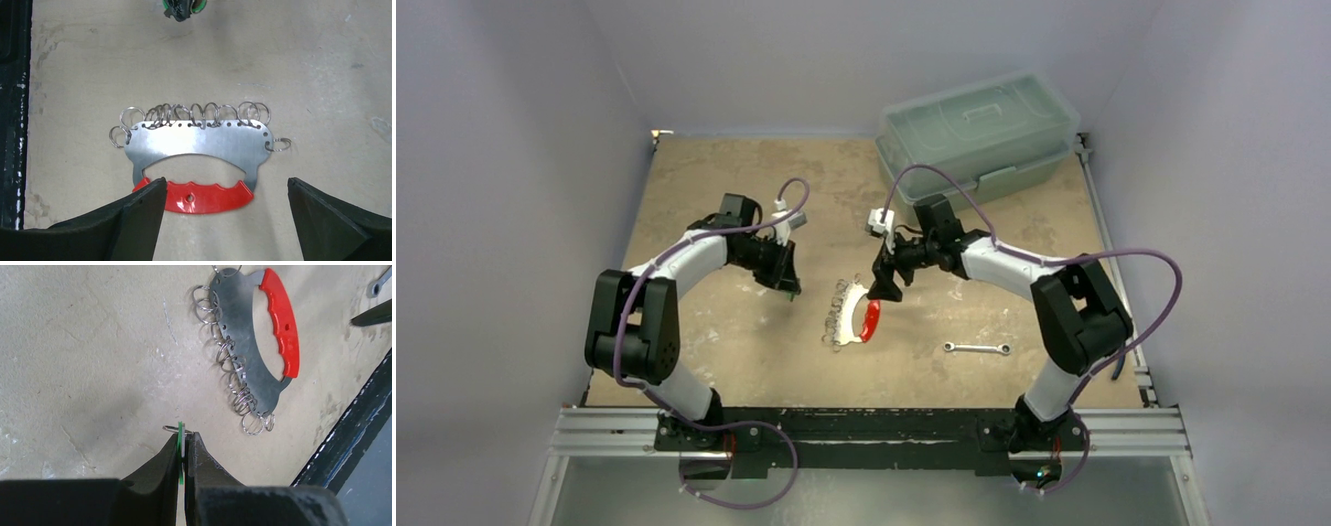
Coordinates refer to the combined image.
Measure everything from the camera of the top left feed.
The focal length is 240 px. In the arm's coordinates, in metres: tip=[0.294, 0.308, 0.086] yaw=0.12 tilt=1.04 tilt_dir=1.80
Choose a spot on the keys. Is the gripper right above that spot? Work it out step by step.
Keys: pixel (197, 114)
Spot straight below the gripper: (240, 195)
Error right in the image ≈ -0.042 m
Error up in the image ≈ 0.082 m
Image right, in the arm's axes = (cos(yaw), sin(yaw)) = (cos(0.12), sin(0.12)) = (0.993, 0.120)
Image up, in the arm's axes = (-sin(yaw), cos(yaw)) = (-0.120, 0.993)
Move = error right × image right + error up × image up = -0.042 × (0.993, 0.120) + 0.082 × (-0.120, 0.993) = (-0.052, 0.076) m
New position = tip + move = (0.294, 0.308) + (-0.052, 0.076) = (0.242, 0.384) m
Distance to move = √((-0.052)² + 0.076²) = 0.092 m
Lined up (within 0.02 m)? 0.092 ≥ 0.02, so no
